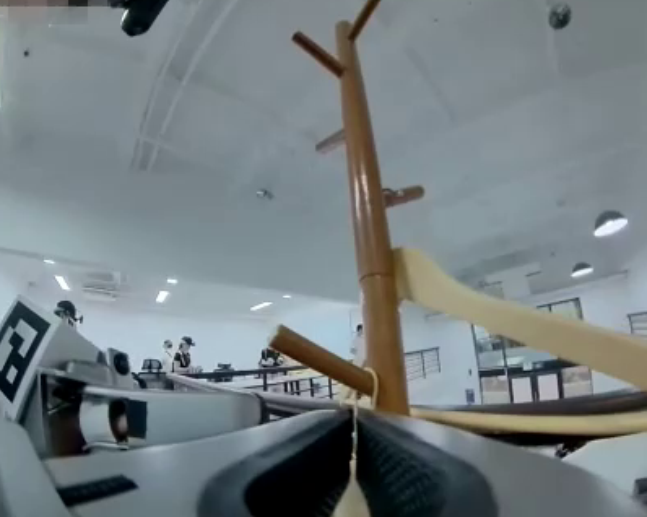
| the peg seen at [314, 360] ↔ the spot at pixel [556, 298] distance | 23.8 feet |
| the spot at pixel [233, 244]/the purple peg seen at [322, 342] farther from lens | no purple peg visible |
